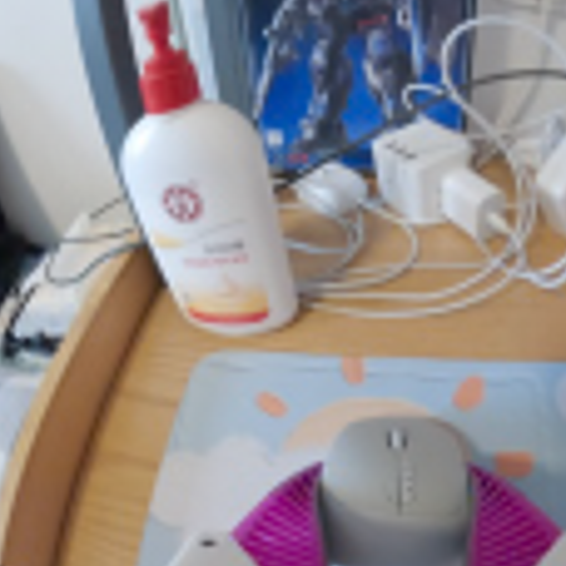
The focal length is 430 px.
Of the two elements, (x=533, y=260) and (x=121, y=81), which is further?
(x=533, y=260)

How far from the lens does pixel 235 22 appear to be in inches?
12.67

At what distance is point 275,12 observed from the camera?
306 millimetres

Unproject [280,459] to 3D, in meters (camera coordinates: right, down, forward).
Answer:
(-0.005, 0.092, 0.218)

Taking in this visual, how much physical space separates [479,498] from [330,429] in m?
0.121

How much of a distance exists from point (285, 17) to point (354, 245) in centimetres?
19.9

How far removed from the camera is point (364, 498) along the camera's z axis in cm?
11.6

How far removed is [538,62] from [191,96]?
0.341 meters

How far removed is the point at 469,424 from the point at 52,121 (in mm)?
650

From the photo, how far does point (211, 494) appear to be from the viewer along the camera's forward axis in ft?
0.692

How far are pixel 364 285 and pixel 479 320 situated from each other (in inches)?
3.23

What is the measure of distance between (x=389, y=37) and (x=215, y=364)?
27.5 centimetres

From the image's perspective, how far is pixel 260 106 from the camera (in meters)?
0.375

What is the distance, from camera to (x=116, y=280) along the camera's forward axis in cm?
29.9

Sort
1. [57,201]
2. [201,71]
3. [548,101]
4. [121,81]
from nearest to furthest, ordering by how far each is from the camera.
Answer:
[121,81] → [548,101] → [201,71] → [57,201]

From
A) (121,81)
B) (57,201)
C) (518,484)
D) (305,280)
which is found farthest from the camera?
(57,201)

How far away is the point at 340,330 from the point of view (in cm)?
27.4

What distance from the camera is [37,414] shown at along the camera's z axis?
8.71 inches

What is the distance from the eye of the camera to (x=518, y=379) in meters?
0.218

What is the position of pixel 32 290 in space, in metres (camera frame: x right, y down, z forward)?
(-0.307, 0.005, 0.454)

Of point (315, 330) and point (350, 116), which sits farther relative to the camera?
point (350, 116)

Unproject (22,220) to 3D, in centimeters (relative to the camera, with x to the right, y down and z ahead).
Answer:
(-51.6, -12.0, 71.4)
